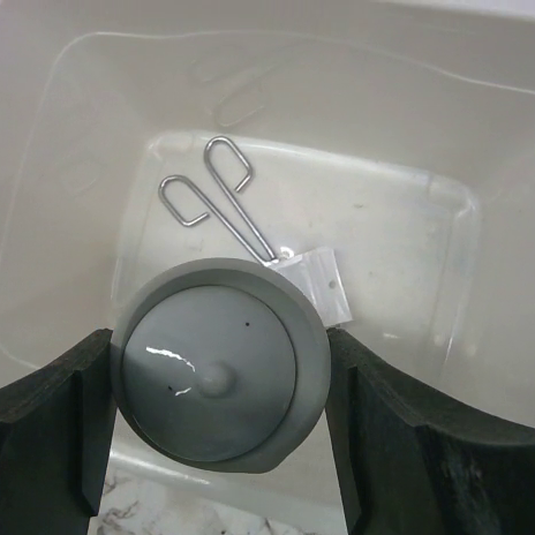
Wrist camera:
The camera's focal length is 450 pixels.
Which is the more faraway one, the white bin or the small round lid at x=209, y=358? white bin
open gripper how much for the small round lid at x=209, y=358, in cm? 4.5
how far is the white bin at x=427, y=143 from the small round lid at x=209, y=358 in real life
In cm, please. 25.5
